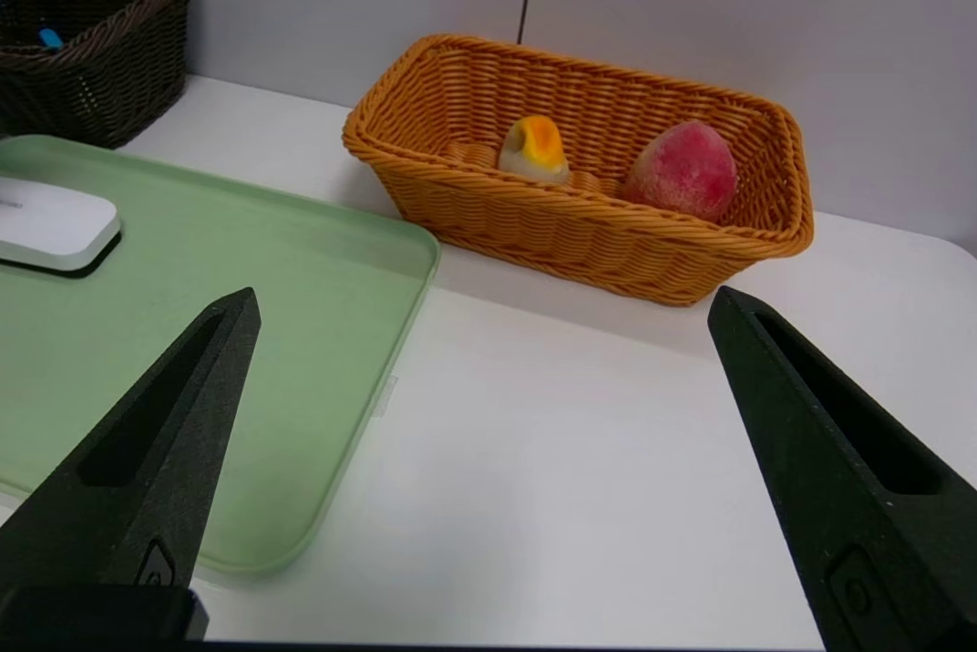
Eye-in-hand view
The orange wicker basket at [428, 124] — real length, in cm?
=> 29.1 centimetres
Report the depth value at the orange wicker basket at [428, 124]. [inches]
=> 19.2 inches
